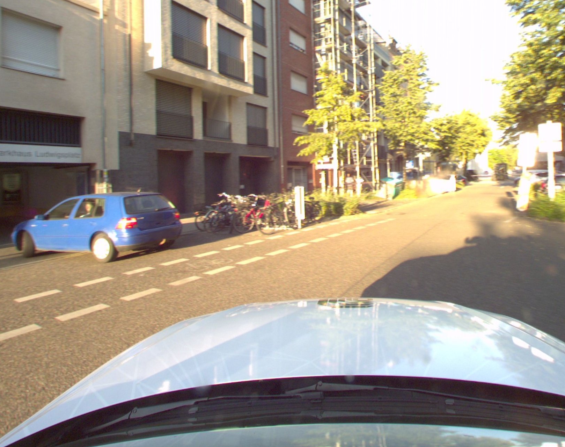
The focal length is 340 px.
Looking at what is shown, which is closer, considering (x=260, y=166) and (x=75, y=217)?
(x=75, y=217)

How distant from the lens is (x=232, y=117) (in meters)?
17.1

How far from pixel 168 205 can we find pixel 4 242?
230 inches

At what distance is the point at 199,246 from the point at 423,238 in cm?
550

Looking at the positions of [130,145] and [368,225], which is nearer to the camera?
[368,225]

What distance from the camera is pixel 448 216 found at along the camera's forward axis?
11396 millimetres

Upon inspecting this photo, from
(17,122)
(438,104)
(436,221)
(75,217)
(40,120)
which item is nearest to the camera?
(75,217)

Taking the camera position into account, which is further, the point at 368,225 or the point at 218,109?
the point at 218,109

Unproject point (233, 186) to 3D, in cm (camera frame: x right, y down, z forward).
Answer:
(-229, -187, 1749)

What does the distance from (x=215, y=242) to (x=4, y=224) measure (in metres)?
10.9

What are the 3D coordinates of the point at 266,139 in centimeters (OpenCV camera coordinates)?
(-84, -475, 1924)

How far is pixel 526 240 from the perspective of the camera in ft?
21.9

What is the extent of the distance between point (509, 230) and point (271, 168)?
46.8ft

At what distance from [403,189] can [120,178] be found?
1728cm

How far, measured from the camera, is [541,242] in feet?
21.1

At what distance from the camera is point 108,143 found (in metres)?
12.6

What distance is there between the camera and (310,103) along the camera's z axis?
74.2 feet

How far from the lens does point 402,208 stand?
15734 mm

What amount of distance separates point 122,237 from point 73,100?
6.63 m

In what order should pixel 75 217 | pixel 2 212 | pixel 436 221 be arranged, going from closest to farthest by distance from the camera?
pixel 75 217 → pixel 436 221 → pixel 2 212

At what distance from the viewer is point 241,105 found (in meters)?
17.5

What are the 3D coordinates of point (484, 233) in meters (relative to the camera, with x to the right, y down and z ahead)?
(4.94, 0.29, 7.71)

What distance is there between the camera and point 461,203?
15832mm
